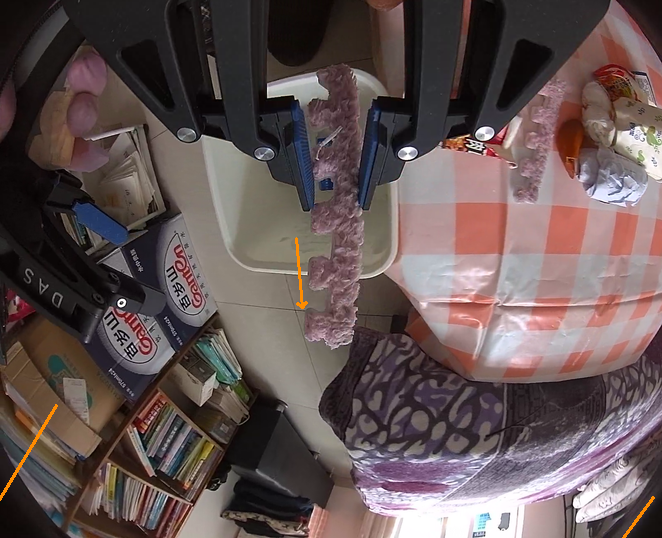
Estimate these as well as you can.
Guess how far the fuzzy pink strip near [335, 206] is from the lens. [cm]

11.7 centimetres

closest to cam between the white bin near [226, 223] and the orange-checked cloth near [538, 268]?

the orange-checked cloth

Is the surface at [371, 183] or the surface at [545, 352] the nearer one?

the surface at [371, 183]

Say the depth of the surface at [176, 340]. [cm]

62.8 centimetres

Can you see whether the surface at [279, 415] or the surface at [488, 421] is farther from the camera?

the surface at [279, 415]

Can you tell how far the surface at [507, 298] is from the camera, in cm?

24.5 centimetres

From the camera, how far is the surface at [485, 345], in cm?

29.3 centimetres

